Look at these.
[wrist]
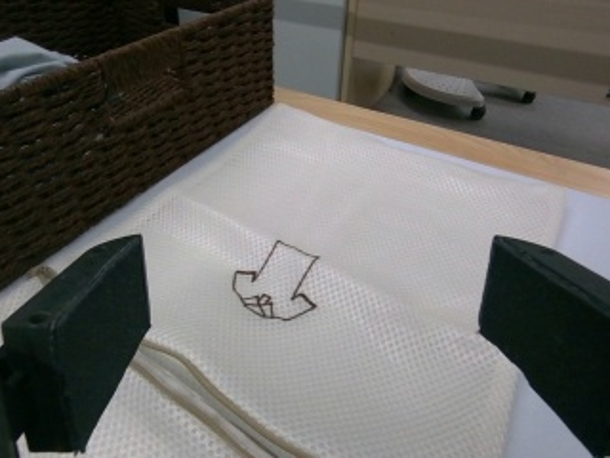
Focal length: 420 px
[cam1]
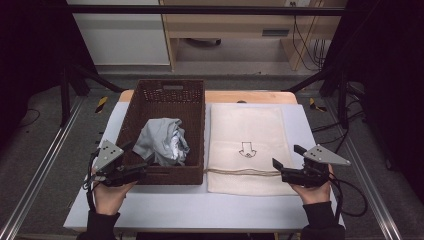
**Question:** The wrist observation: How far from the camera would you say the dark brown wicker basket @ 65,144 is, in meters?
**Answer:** Roughly 0.276 metres

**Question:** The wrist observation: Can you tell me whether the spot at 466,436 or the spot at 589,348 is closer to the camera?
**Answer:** The spot at 589,348

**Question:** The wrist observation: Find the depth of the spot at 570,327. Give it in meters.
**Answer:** Roughly 0.076 metres

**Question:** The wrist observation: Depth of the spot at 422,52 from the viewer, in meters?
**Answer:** Roughly 1.354 metres

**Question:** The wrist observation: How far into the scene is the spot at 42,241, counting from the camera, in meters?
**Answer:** Roughly 0.284 metres

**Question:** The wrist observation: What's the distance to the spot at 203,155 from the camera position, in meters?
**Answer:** Roughly 0.404 metres

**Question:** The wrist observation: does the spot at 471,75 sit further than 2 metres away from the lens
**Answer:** No

